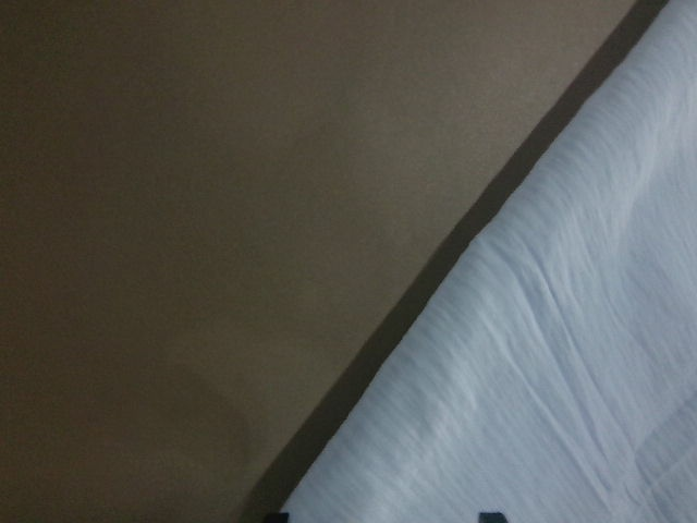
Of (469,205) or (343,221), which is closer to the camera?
(343,221)

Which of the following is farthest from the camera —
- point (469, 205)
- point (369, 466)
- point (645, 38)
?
point (645, 38)

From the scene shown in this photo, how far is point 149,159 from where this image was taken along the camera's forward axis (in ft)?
0.447

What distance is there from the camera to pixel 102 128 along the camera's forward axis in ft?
0.429

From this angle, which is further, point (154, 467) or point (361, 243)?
point (361, 243)

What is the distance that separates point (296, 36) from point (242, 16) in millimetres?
16

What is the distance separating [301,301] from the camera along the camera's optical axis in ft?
0.518

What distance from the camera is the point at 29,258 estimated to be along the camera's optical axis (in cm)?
12.7

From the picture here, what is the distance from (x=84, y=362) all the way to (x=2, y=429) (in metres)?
0.025

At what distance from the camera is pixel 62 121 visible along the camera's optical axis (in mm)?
127

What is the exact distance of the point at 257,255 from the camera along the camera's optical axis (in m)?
0.151

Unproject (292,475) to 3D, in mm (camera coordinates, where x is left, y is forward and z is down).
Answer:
(18, 159, 66)

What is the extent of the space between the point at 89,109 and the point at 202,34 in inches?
1.41

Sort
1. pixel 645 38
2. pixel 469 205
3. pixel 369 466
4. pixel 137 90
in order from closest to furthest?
1. pixel 137 90
2. pixel 369 466
3. pixel 469 205
4. pixel 645 38

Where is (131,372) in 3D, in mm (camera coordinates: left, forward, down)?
(60, 139, 29)

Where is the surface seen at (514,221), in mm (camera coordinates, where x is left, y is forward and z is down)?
(-59, 180, -15)

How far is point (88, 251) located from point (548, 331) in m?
0.151

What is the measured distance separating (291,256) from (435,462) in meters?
0.080

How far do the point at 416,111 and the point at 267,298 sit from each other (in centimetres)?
7.9

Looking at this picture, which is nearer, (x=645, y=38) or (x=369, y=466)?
(x=369, y=466)

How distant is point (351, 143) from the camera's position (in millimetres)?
159

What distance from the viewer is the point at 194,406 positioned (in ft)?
0.477

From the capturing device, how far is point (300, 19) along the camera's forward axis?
148mm
